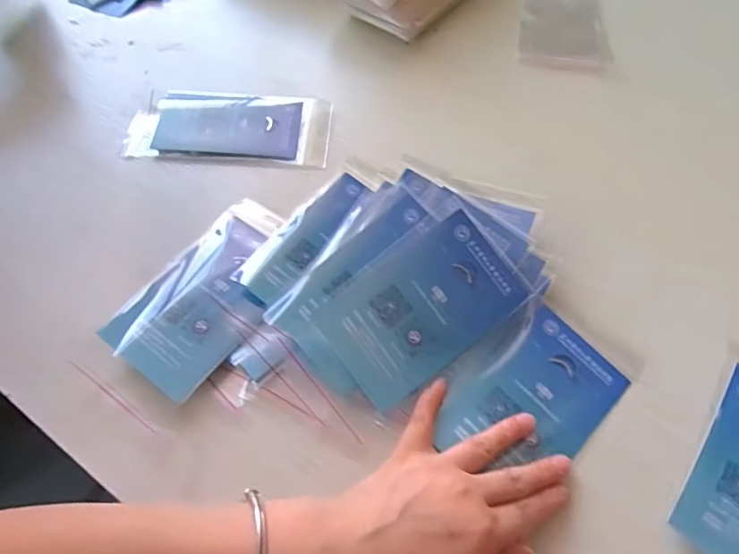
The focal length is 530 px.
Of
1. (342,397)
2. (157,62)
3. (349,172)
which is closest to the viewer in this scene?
(342,397)

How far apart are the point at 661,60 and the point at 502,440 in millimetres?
511

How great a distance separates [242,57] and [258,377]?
0.427 meters

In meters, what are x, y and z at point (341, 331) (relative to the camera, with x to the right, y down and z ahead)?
(-0.019, 0.037, 0.355)

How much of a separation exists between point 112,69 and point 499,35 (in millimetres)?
444

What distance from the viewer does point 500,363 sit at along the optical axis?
368 mm

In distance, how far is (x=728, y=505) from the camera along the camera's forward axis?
1.044ft

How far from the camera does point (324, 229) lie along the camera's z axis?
0.419 meters

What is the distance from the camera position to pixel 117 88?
0.570 meters

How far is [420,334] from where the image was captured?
1.183ft

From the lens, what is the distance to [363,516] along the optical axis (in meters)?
0.280

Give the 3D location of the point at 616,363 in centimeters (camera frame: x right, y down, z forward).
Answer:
(17.6, 6.2, 37.9)

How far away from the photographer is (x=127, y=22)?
645 mm

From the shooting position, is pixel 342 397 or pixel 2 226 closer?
pixel 342 397

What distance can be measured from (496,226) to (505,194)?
0.055 metres

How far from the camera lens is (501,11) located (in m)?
0.669

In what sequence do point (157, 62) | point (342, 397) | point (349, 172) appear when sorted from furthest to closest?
point (157, 62)
point (349, 172)
point (342, 397)

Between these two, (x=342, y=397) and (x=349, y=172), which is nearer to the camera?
(x=342, y=397)

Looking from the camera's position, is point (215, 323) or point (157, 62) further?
point (157, 62)

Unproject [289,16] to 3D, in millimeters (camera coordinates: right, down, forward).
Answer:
(-106, -345, 704)

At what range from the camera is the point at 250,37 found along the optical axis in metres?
0.664

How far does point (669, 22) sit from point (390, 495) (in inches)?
26.01

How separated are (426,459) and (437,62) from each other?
47.0cm
